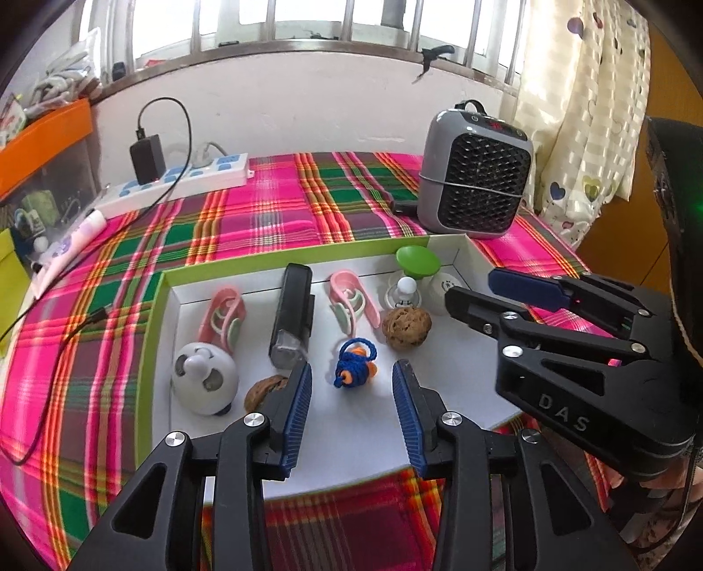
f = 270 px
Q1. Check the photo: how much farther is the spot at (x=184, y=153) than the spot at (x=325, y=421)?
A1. Approximately 10.0 inches

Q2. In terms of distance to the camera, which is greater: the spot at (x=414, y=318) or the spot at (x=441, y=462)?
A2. The spot at (x=414, y=318)

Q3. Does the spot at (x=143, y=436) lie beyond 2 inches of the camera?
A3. Yes

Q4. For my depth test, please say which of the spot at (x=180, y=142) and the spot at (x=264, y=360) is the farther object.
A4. The spot at (x=180, y=142)

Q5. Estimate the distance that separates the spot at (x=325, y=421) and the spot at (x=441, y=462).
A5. Approximately 3.4 inches

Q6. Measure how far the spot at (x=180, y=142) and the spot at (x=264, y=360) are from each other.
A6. Approximately 18.9 inches

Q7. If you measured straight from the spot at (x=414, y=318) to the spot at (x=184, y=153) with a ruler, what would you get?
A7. Approximately 20.4 inches

